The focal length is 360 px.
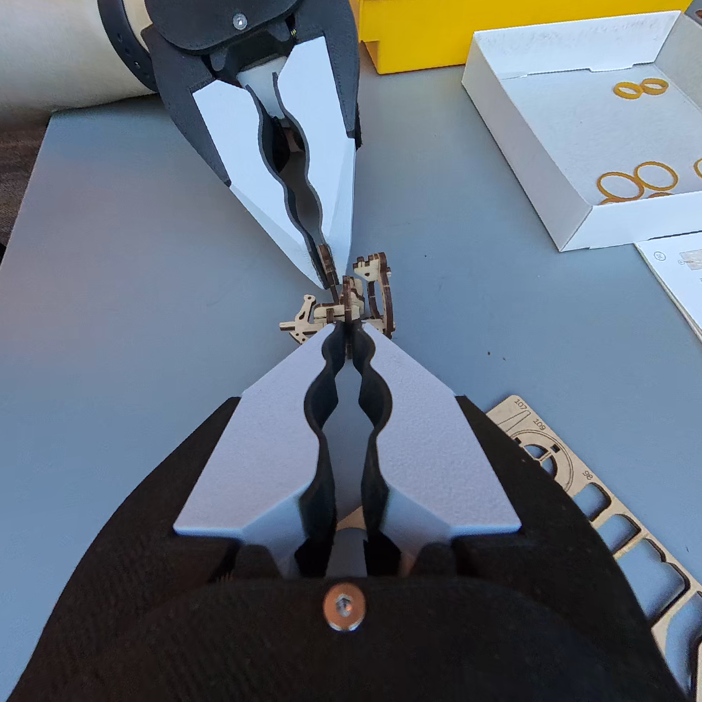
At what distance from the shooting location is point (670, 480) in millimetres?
155

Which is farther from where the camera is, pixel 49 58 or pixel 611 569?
pixel 49 58

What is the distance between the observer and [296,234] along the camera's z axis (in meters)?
0.169

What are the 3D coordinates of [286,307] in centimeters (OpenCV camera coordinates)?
(-3.6, -2.4, 19.8)

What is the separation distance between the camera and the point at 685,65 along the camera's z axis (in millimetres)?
283

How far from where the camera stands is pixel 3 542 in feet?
0.473

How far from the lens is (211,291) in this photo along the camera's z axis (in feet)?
0.666

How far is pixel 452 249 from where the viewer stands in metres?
0.217

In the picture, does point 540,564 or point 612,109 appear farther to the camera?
point 612,109

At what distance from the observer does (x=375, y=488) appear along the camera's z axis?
72mm

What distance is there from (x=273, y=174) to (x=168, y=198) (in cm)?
11.3

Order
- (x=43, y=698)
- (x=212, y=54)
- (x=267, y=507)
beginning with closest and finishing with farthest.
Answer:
(x=43, y=698), (x=267, y=507), (x=212, y=54)

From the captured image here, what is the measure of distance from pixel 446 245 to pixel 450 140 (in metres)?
0.101

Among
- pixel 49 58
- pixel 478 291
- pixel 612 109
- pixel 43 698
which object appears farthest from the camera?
pixel 612 109

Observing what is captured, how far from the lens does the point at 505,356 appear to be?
0.183 meters

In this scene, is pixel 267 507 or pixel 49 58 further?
pixel 49 58

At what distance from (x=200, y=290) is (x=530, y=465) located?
187 millimetres

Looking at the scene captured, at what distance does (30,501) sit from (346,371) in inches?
5.88

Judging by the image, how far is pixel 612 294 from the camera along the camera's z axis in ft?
0.660

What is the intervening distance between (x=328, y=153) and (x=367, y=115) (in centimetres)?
15.0

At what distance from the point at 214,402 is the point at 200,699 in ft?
0.463

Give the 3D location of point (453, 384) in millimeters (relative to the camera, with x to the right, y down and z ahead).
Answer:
(51, 16, 177)

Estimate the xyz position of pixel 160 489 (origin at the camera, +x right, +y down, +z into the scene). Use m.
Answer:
(-0.038, 0.028, 0.071)
